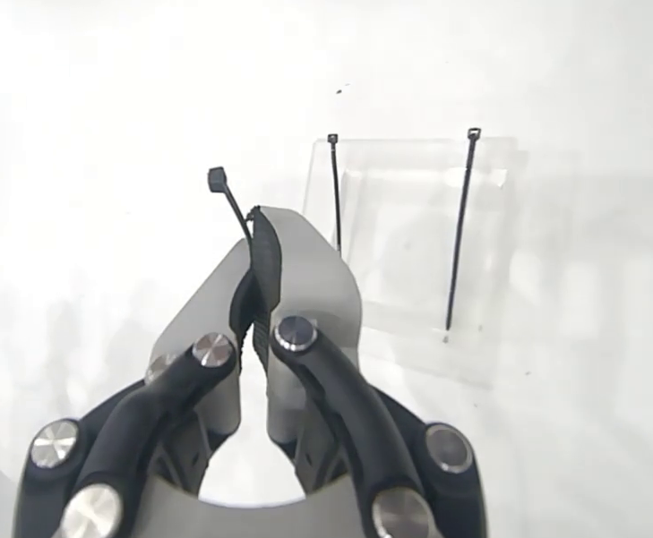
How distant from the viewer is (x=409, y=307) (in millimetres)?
234

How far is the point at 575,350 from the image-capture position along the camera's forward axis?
0.682 feet

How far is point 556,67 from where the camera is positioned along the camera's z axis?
212 millimetres

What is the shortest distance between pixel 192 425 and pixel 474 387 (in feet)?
0.575

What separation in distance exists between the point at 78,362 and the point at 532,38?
1.297 feet

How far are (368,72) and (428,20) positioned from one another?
0.133ft

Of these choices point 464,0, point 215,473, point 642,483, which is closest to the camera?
point 642,483

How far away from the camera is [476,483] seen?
7.3cm

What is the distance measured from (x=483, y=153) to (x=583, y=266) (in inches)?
2.76

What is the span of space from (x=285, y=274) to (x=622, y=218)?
6.94 inches

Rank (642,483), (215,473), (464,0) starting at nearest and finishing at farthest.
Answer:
(642,483) < (464,0) < (215,473)

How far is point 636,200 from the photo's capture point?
201 mm

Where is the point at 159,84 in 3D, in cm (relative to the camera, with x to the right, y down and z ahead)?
(-13.3, -15.1, 30.8)

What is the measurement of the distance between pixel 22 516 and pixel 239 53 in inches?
11.59

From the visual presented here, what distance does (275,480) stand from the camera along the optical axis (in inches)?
10.22

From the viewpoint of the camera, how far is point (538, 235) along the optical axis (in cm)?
21.4

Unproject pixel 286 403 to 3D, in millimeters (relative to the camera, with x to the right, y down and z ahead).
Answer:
(-9, 28, 89)

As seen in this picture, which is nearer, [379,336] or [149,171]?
[379,336]

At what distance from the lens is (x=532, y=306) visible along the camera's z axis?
21.4 centimetres

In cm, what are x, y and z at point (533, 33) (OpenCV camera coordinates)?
(10.3, -11.9, 21.6)

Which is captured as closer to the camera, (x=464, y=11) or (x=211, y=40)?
(x=464, y=11)

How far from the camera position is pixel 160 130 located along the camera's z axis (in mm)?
306

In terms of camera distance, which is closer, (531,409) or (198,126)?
(531,409)
